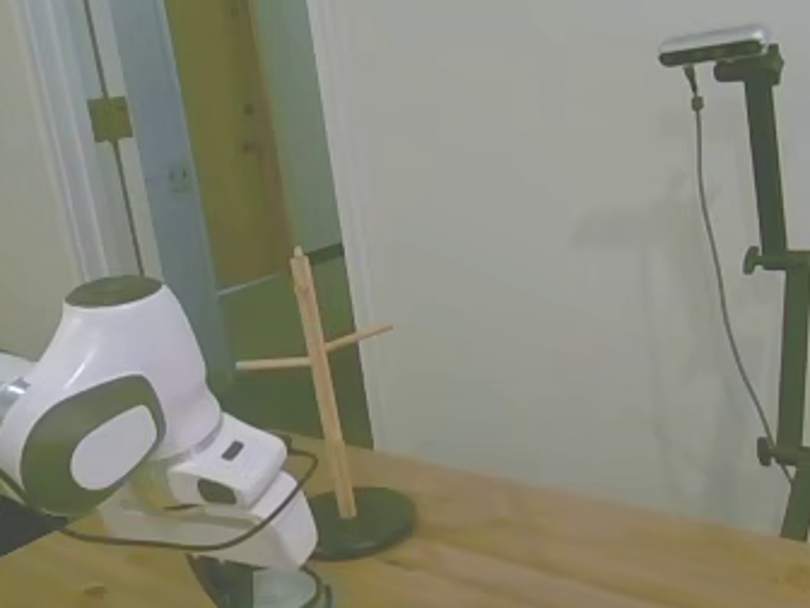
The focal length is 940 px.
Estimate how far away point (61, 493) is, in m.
0.626
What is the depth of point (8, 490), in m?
0.639
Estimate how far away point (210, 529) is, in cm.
77.6
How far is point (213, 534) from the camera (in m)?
0.778
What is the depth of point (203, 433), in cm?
72.8
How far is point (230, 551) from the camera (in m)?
0.782
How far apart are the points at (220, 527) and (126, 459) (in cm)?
14.1
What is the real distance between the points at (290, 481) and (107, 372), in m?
0.177
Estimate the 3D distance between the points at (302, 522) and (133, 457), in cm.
16.0
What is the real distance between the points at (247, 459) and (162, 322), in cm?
12.9
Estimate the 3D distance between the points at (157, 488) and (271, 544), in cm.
10.0
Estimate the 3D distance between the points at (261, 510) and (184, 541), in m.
0.114
